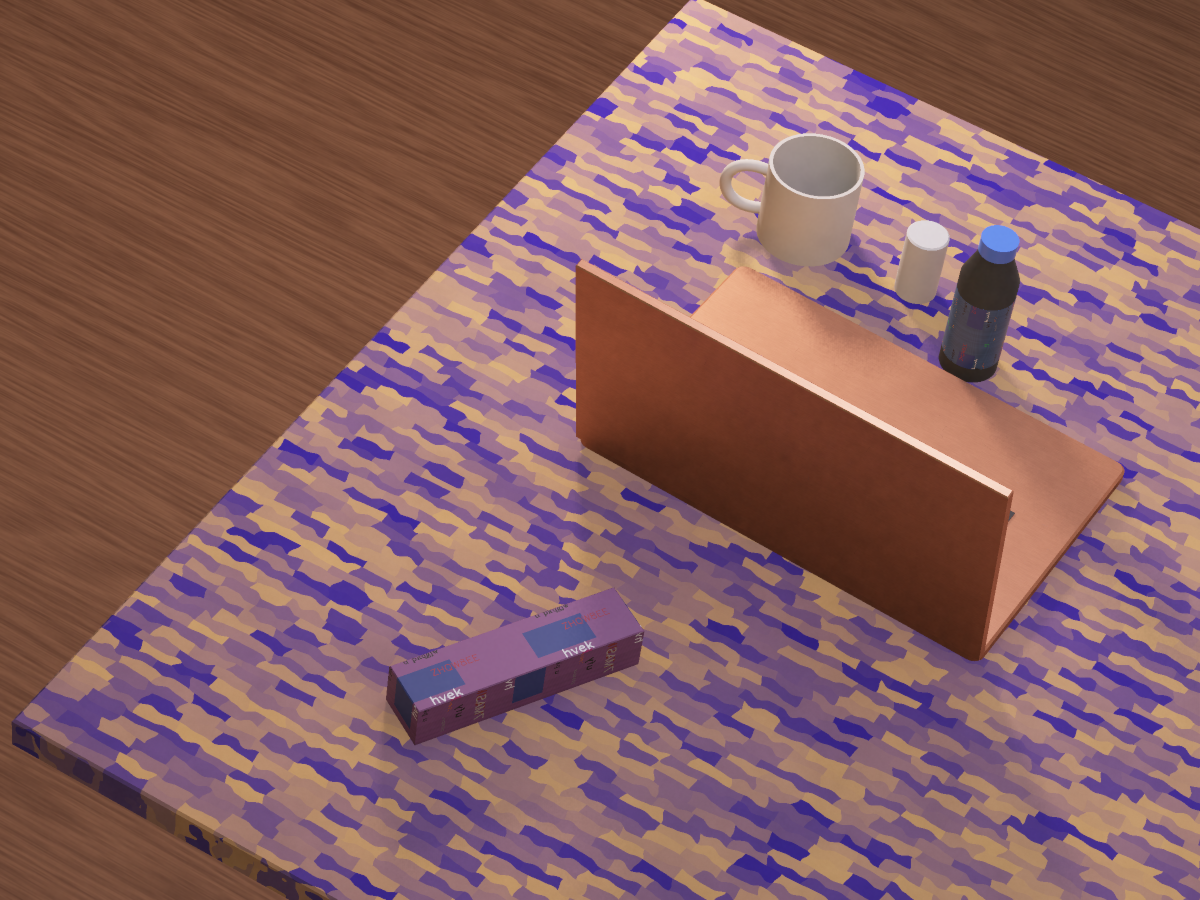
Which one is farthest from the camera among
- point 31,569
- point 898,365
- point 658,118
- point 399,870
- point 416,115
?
point 416,115

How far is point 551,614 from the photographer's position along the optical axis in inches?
101.74

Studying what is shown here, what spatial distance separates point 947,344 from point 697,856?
1.772ft

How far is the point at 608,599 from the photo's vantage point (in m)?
2.60

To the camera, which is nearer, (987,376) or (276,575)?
(276,575)

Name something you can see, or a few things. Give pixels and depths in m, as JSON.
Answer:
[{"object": "laptop", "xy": [834, 453], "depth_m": 2.545}, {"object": "bottle", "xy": [982, 307], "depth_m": 2.786}]

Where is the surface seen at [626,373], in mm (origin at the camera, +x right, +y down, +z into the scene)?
(20, -56, 2634)

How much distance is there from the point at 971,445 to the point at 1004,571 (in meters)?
0.13

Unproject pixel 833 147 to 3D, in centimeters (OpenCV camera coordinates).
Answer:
(19.1, -24.7, 291.6)

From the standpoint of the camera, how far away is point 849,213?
289.2 cm

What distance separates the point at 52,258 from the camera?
399.9cm

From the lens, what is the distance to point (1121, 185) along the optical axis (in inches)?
168.40

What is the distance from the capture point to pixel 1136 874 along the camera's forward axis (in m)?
2.53

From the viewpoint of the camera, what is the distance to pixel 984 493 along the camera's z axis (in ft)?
8.10

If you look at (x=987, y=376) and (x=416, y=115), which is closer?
(x=987, y=376)

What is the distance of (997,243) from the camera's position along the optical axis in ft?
9.05

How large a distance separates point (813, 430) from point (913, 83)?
1.89 m

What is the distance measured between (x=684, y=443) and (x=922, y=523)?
0.21 metres
